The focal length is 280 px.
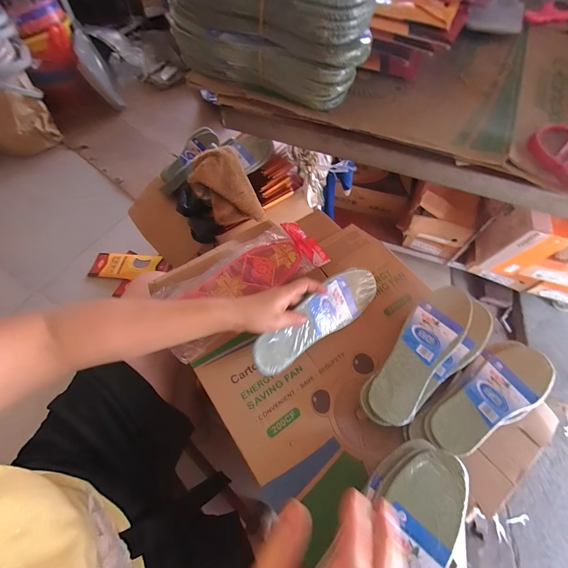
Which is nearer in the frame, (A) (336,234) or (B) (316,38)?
(B) (316,38)

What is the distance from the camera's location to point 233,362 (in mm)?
431

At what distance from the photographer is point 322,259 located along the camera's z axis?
1.734 feet

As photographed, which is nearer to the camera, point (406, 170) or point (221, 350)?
point (406, 170)

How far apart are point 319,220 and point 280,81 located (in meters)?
0.29

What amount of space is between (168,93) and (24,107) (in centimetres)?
64.4

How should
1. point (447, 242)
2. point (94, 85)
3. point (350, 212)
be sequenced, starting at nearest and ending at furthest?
point (447, 242)
point (350, 212)
point (94, 85)

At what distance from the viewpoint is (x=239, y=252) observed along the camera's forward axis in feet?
1.62

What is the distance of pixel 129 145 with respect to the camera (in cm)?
138.3

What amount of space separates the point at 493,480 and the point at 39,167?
174.2cm

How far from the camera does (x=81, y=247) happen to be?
1160mm

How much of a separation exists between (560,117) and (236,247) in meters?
0.45

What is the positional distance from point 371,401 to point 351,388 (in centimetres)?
4.7

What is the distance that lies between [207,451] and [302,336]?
0.53 meters

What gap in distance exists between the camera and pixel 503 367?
420 millimetres

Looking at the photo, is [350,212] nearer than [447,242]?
No

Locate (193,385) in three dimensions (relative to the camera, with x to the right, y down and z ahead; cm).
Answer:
(-24.8, 27.7, 77.7)

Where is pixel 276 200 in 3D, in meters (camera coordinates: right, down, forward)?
(-0.021, -0.246, 0.836)

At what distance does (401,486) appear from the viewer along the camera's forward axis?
31.8 centimetres

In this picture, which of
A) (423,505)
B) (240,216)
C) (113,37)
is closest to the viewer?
(423,505)

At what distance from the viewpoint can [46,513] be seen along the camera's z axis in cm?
22.7

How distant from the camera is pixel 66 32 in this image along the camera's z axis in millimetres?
1188

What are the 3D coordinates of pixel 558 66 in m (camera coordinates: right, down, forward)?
(0.320, -0.253, 0.330)
